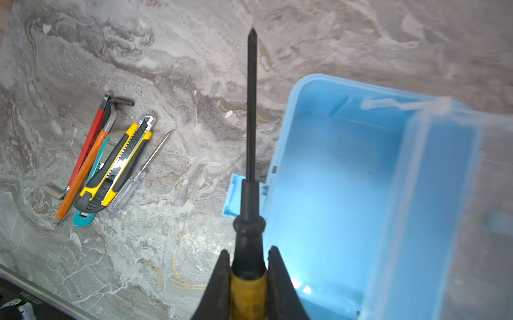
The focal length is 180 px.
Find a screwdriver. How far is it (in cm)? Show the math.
Pixel: (127, 190)
Opposite edges: (111, 212), (172, 130)
Span in pixels = sqrt((172 - 111)^2 + (212 - 130)^2) = 102 px
Real span: about 15.1 cm
Depth = focal length * real span / span in pixels = 180 * 15.1 / 102 = 26.6 cm
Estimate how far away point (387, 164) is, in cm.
21.8
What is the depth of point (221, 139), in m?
0.258
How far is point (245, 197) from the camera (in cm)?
8.0
